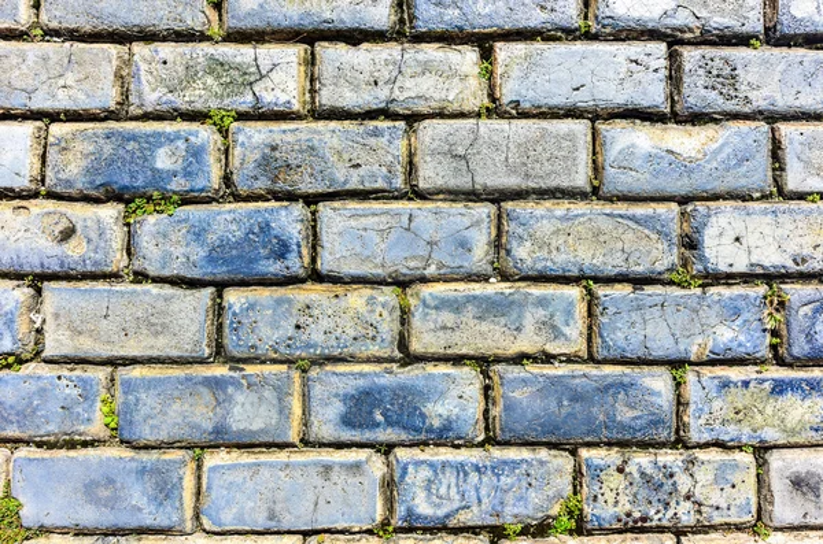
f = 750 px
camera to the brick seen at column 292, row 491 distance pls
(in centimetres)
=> Approximately 89.2 cm.
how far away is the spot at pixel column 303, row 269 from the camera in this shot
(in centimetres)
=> Approximately 89.9 cm.
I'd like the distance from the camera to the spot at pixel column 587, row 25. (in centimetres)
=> Approximately 91.6 cm.
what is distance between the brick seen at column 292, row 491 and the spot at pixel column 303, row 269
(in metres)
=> Approximately 0.264 m.
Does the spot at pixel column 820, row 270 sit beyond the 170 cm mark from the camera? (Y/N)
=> N.
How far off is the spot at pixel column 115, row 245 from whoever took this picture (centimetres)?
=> Approximately 90.0 cm.
